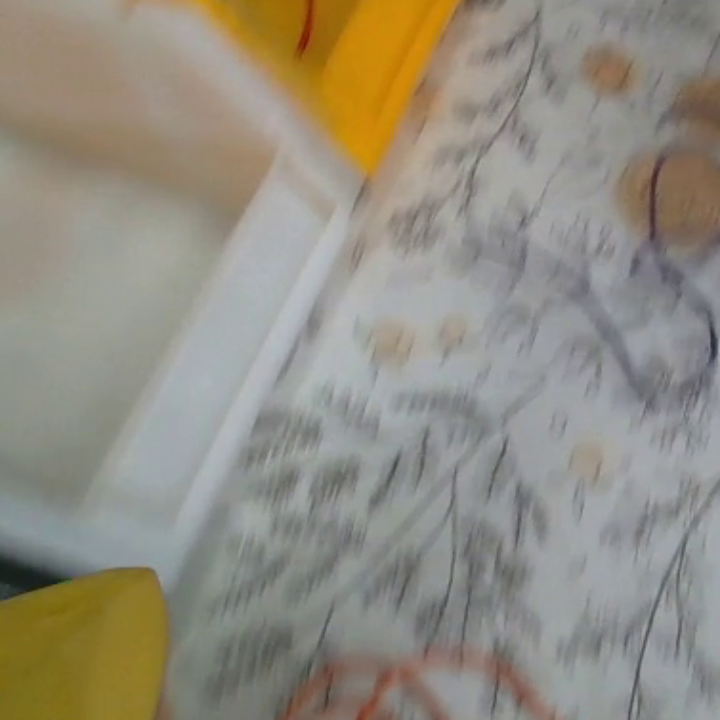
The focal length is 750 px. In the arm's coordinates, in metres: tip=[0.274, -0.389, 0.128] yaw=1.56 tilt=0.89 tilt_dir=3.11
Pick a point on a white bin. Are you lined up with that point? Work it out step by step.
White bin: pixel (258, 363)
Where the gripper would land if it went straight down: (449, 637)
Error right in the picture ≈ -0.048 m
Error up in the picture ≈ 0.062 m
Picture right, in the arm's axes = (cos(yaw), sin(yaw)) = (cos(1.56), sin(1.56)) = (0.011, 1.000)
Picture up, in the arm's axes = (-sin(yaw), cos(yaw)) = (-1.000, 0.011)
Move = error right × picture right + error up × picture up = -0.048 × (0.011, 1.000) + 0.062 × (-1.000, 0.011) = (-0.063, -0.047) m
Goal = tip + move = (0.274, -0.389) + (-0.063, -0.047) = (0.211, -0.436) m
Distance to move = √((-0.063)² + (-0.047)²) = 0.079 m
Lined up (within 0.02 m)? 0.079 ≥ 0.02, so no
